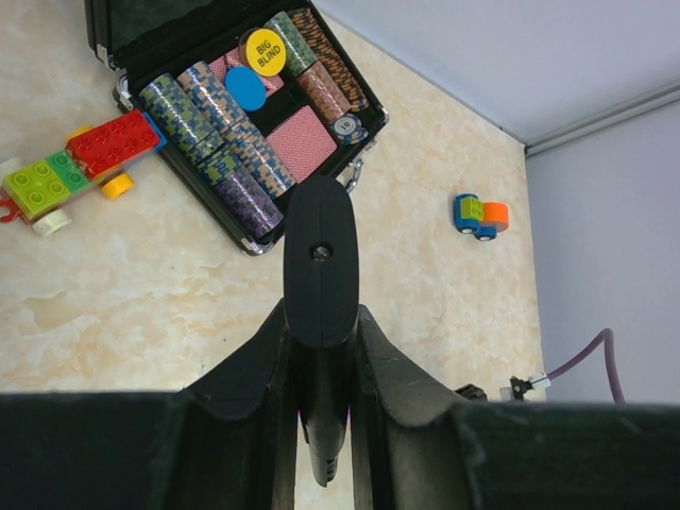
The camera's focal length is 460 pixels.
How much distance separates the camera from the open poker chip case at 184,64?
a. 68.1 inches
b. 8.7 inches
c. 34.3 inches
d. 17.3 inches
d.
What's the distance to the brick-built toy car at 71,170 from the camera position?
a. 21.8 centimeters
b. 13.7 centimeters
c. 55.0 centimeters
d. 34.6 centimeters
d.
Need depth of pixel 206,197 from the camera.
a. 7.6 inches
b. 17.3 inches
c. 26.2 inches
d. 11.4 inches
b.
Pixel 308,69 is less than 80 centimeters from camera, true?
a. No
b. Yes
b.
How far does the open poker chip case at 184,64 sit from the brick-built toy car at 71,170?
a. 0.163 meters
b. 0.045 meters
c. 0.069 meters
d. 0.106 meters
a.
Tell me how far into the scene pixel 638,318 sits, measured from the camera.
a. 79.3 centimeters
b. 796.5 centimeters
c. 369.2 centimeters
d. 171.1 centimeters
a.
